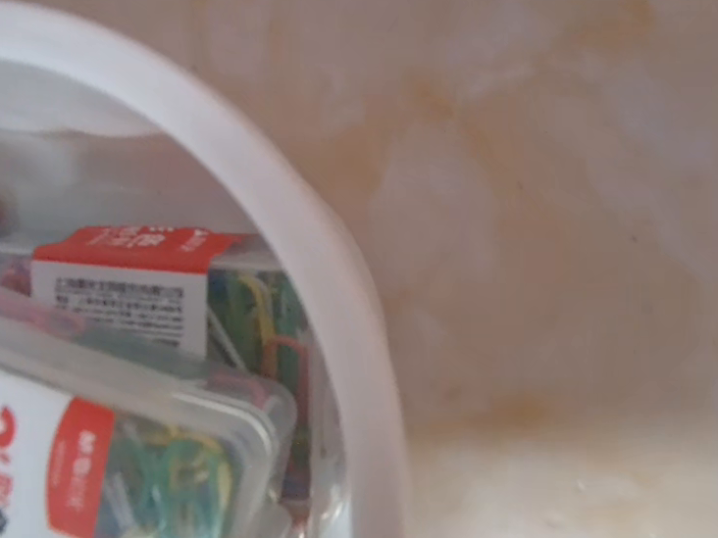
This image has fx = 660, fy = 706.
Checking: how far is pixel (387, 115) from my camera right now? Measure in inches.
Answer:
About 5.2 inches.
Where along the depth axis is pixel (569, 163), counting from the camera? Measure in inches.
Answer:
About 5.0 inches.
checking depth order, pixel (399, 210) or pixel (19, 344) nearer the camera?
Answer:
Pixel (19, 344).
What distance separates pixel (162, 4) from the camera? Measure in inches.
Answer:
About 5.5 inches.
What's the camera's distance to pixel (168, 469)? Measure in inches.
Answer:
About 3.4 inches.
